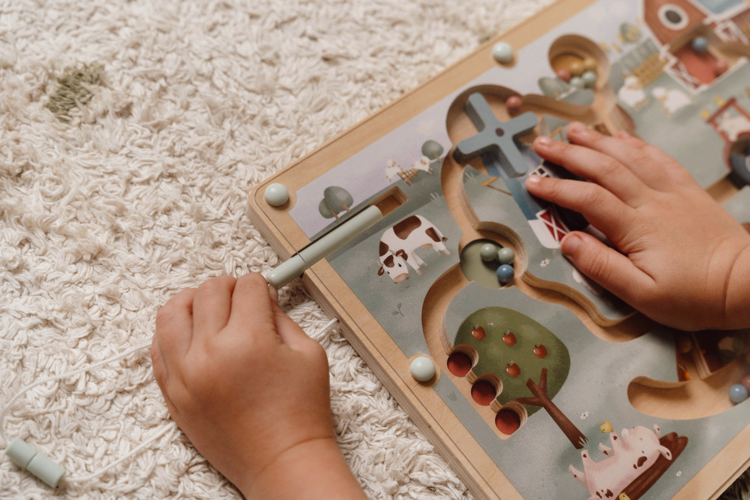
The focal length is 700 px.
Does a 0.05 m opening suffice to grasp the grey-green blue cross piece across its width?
Yes

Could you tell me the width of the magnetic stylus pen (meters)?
0.008

